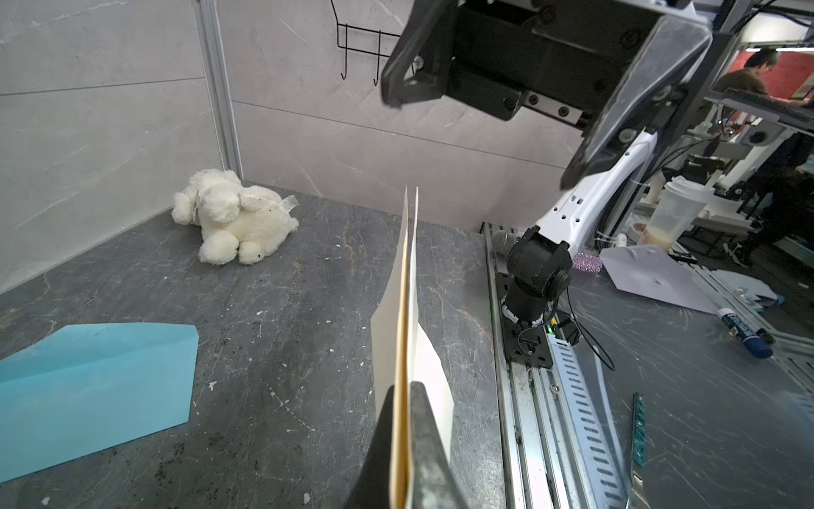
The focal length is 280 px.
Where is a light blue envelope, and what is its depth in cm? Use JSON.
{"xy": [97, 386], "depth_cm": 32.2}
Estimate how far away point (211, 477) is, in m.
0.274
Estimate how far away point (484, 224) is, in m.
0.771
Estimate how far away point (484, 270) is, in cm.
60.6
